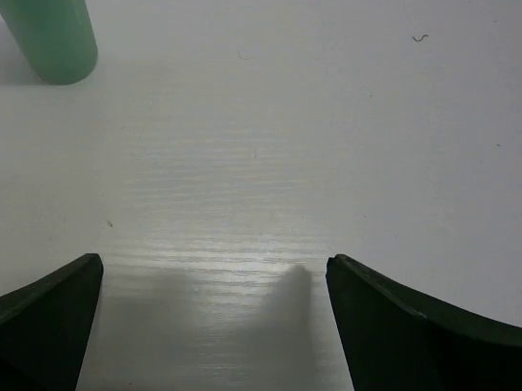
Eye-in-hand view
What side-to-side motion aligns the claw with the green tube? 6.0 centimetres to the left
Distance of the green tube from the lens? 13.6 centimetres
